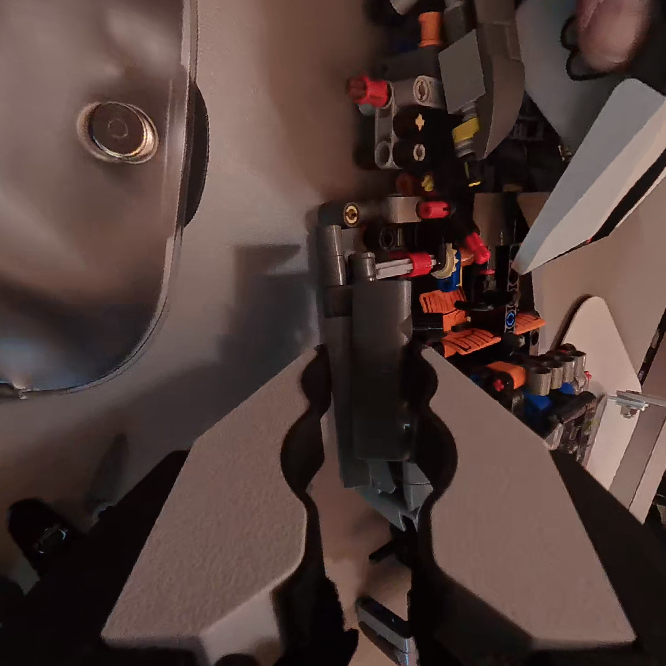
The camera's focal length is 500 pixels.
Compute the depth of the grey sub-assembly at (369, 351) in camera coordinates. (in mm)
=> 133 mm
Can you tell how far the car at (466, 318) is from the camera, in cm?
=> 19.5 cm
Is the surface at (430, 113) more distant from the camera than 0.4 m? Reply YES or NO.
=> NO
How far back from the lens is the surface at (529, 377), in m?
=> 0.167 m
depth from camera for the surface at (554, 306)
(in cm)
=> 27.5 cm
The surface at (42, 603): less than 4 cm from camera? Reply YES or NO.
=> NO
